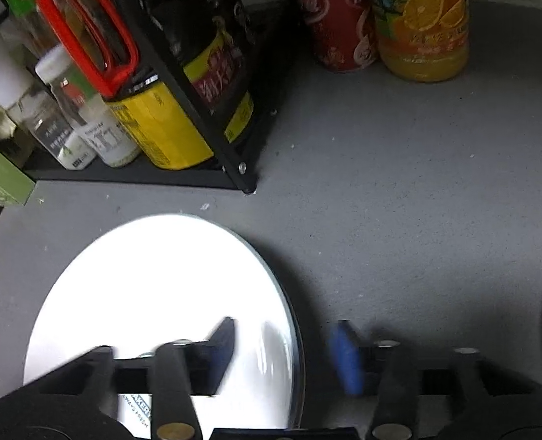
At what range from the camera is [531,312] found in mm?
160

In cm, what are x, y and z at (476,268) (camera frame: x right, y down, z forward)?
(11.9, 2.7, 18.6)

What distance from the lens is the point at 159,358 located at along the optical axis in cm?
8.4

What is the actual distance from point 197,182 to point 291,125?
91mm

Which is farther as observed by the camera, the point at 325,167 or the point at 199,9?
the point at 325,167

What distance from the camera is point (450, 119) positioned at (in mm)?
245

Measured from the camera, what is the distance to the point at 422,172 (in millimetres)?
231

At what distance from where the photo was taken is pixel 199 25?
8.39 inches

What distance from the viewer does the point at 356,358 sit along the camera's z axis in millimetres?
92

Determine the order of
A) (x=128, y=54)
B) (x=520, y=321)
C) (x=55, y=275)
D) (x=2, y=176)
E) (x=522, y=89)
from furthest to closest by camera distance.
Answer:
1. (x=2, y=176)
2. (x=55, y=275)
3. (x=522, y=89)
4. (x=128, y=54)
5. (x=520, y=321)

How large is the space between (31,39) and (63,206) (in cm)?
18.8

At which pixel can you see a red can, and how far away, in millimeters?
(338,21), 265 millimeters

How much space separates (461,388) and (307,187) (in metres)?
0.201

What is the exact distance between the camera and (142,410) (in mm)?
184

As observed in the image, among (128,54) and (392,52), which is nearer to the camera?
(128,54)

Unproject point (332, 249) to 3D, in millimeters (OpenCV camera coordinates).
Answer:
(39, 19, 226)

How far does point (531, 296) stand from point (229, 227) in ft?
0.680

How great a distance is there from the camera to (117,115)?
9.31 inches
